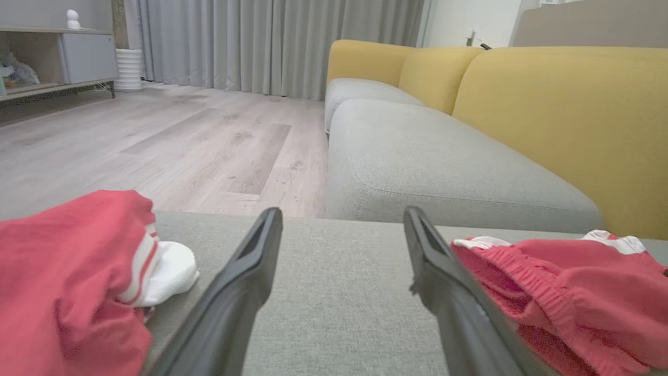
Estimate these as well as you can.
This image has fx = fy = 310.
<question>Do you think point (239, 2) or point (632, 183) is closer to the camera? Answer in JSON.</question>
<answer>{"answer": "point (632, 183)"}</answer>
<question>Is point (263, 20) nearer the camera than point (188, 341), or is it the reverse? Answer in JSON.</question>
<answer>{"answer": "point (188, 341)"}</answer>
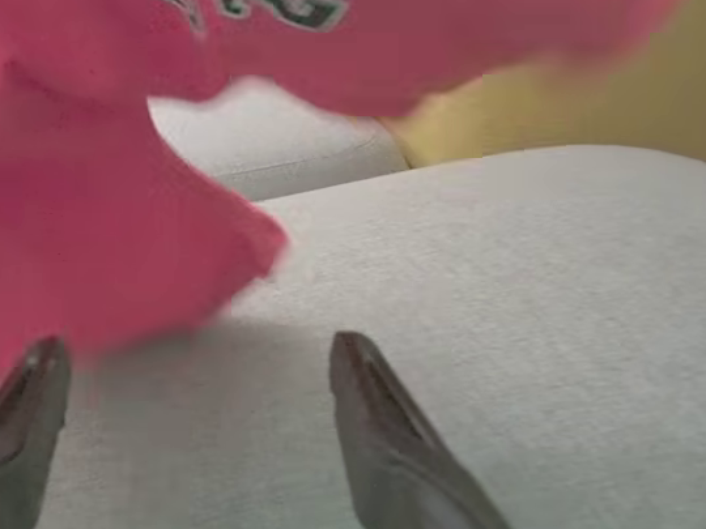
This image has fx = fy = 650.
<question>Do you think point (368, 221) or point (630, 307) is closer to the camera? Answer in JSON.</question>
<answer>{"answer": "point (630, 307)"}</answer>
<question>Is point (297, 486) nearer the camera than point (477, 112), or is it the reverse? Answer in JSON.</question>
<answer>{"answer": "point (297, 486)"}</answer>
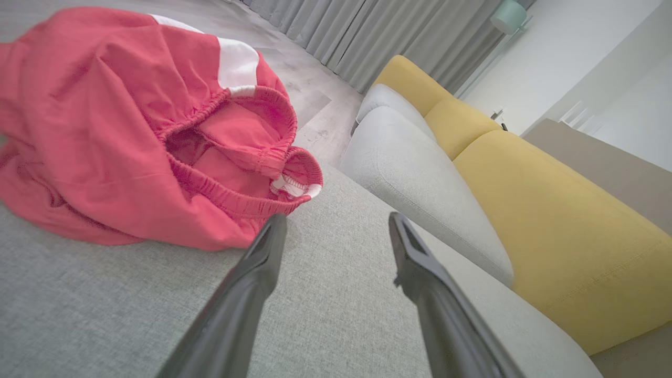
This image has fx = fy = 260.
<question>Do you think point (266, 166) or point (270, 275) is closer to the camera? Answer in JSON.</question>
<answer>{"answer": "point (270, 275)"}</answer>
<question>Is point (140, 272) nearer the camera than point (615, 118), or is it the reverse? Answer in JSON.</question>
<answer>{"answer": "point (140, 272)"}</answer>
